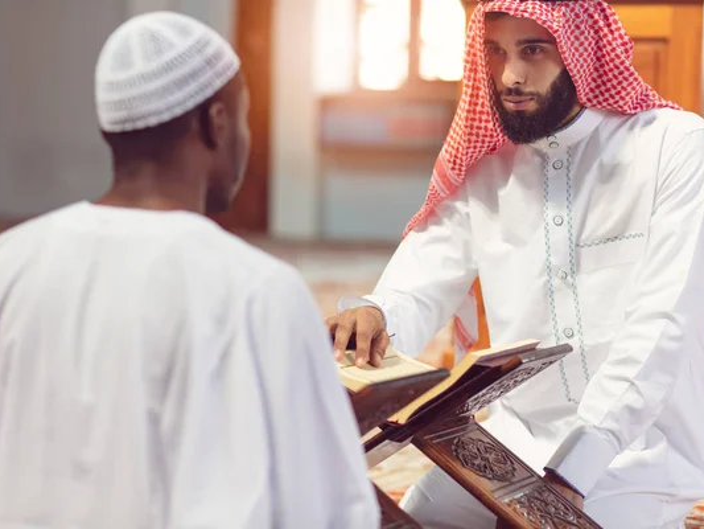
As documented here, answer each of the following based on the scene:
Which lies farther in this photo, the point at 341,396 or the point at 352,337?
the point at 352,337

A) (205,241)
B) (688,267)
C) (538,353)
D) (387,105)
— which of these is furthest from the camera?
(387,105)

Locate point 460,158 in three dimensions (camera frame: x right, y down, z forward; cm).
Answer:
(26, -25, 302)

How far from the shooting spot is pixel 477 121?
9.74 ft

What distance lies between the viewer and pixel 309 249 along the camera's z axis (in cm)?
1259

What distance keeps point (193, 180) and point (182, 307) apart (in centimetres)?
20

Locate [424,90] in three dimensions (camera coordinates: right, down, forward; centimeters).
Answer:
(74, -176, 1281)

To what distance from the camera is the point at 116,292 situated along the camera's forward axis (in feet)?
5.12

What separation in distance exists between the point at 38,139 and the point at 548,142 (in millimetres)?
12564

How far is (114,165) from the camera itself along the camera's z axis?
5.51 ft

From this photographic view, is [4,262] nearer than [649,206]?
Yes

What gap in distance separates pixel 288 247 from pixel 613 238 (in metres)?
9.86

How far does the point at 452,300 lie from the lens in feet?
10.2

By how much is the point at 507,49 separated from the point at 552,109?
0.55ft

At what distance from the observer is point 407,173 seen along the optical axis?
43.3ft

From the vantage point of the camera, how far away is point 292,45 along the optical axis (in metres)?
13.2

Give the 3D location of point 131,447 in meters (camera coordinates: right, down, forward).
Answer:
(-0.27, 0.22, 1.55)

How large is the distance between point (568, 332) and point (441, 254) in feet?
1.27

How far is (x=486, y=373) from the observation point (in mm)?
2180

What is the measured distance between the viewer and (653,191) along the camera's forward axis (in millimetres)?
2800

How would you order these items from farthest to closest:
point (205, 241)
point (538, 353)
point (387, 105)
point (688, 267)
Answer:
point (387, 105), point (688, 267), point (538, 353), point (205, 241)

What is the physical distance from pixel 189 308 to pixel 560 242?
5.06ft
